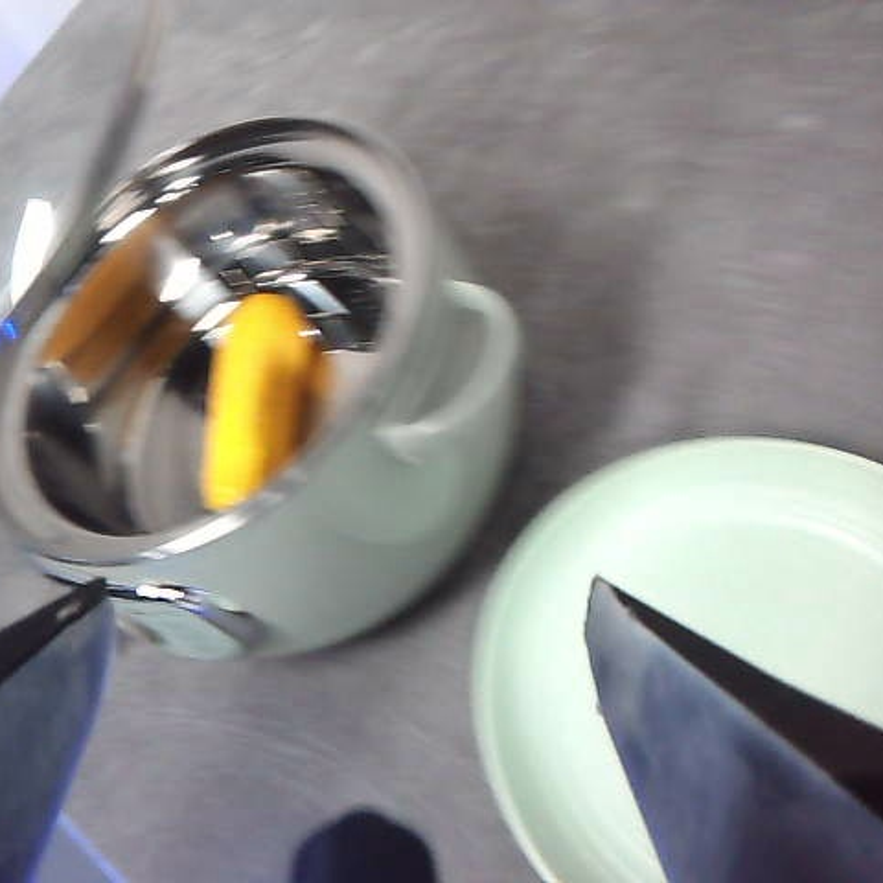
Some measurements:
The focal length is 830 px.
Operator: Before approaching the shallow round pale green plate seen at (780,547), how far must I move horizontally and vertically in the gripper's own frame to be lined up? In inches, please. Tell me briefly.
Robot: Shift 6.8 in to the right and 3.5 in down.
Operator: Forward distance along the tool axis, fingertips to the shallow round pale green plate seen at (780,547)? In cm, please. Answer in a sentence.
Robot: Measured along the approach axis, the fingertips are short of the shallow round pale green plate seen at (780,547) by 18.1 cm.
